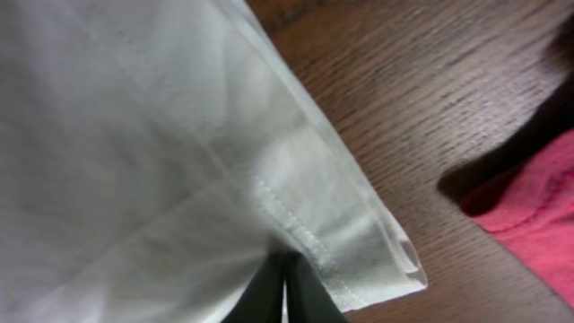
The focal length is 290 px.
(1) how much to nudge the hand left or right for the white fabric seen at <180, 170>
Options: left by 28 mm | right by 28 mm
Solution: left by 28 mm
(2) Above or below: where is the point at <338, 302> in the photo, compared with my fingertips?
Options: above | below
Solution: below
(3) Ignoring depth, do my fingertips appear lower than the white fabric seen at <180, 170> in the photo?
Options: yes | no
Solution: yes
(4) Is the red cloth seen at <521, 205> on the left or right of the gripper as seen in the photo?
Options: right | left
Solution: right
